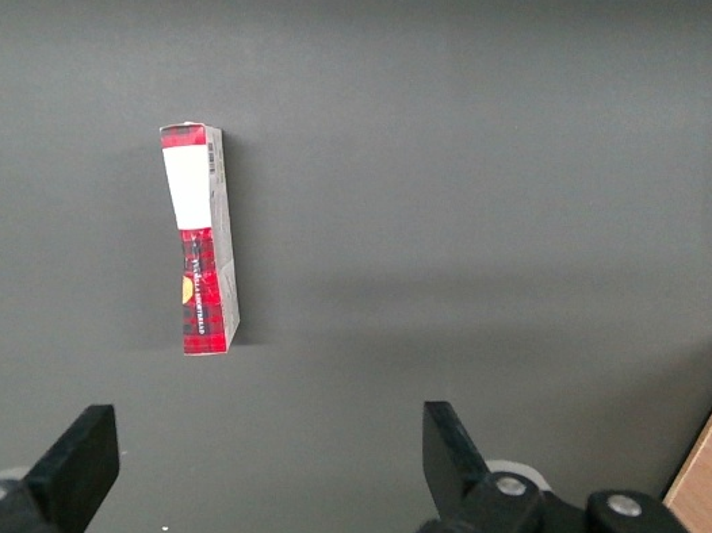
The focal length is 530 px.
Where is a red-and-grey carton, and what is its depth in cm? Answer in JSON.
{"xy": [201, 240], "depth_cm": 47.2}
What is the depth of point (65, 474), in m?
0.110
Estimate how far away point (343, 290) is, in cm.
55.5
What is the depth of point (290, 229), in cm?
54.4
